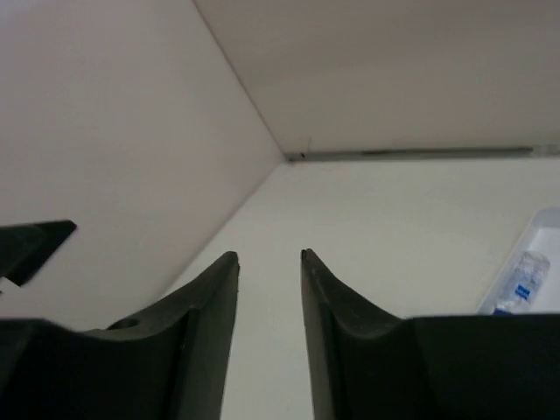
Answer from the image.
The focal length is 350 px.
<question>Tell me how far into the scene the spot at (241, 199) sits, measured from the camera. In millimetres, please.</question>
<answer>The camera is 921 millimetres from the spot at (241, 199).</answer>
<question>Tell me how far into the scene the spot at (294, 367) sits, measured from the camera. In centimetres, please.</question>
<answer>Roughly 48.3 centimetres.</answer>
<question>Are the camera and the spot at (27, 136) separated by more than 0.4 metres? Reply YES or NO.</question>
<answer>YES</answer>
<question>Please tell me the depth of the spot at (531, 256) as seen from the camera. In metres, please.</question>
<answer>Approximately 0.419 metres.</answer>
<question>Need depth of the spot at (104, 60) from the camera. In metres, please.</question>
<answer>0.661 metres from the camera.</answer>
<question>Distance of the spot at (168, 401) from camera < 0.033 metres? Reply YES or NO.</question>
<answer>NO</answer>
